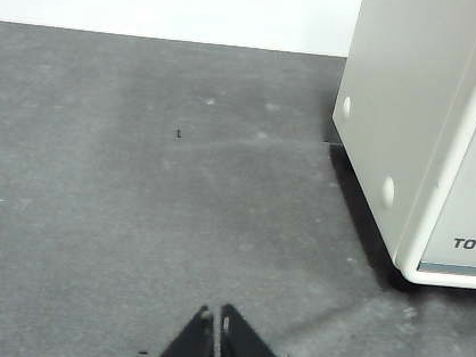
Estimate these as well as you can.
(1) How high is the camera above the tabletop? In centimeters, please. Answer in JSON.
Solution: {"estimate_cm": 20.6}
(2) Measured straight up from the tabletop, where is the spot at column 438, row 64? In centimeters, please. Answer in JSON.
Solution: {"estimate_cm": 13.3}
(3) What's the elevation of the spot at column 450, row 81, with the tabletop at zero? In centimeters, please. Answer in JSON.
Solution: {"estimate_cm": 13.0}
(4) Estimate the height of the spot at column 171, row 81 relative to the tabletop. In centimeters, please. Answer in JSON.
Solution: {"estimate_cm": 0.0}
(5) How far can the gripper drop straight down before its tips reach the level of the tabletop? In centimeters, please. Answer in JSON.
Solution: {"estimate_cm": 11.4}
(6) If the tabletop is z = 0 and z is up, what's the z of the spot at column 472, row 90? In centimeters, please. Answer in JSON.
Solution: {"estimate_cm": 13.4}
